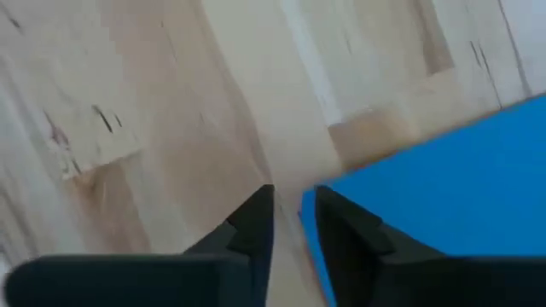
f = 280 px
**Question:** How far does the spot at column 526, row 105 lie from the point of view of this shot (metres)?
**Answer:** Around 0.169 metres.

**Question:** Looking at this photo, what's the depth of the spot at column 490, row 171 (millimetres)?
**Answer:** Around 168 millimetres.

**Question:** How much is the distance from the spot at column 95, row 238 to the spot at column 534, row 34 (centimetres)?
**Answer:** Around 27.8 centimetres.

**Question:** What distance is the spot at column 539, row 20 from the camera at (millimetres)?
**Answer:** Around 171 millimetres.

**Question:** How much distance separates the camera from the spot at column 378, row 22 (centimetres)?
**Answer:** Around 15.5 centimetres.

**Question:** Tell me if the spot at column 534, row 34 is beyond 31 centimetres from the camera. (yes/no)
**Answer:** No.

